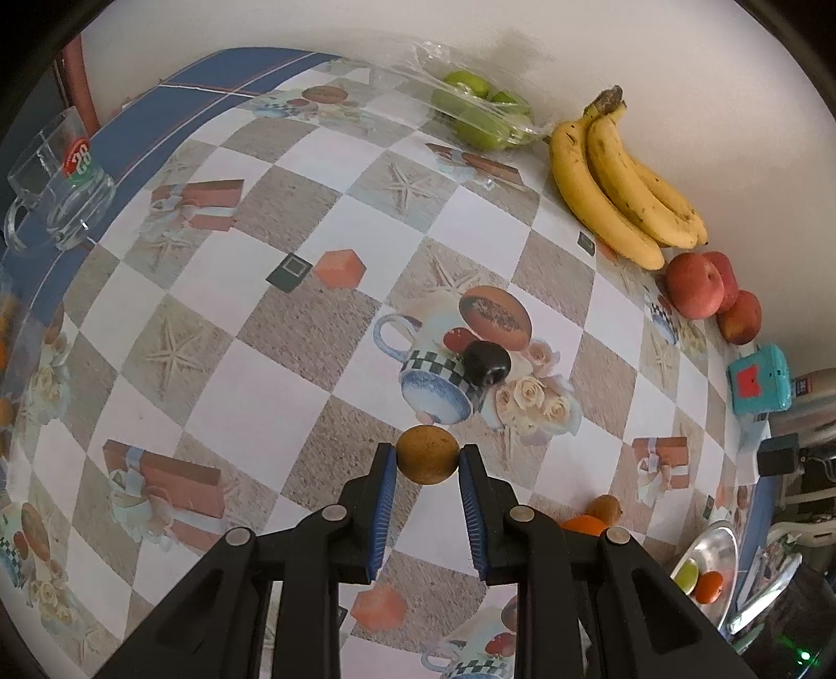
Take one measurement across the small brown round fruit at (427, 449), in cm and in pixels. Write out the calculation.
True size ≈ 2.4 cm
Endpoints: (427, 425), (427, 484)
Size in the image = 484 - 425 = 59 px
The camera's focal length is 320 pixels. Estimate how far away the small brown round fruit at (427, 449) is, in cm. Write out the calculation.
Distance from the camera = focal length * true size / size in the image = 320 * 2.4 / 59 = 13.0 cm
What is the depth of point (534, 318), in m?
0.21
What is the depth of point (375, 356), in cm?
18.0
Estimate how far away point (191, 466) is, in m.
0.14
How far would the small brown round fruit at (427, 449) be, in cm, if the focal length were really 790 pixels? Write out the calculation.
Distance from the camera = focal length * true size / size in the image = 790 * 2.4 / 59 = 32.1 cm
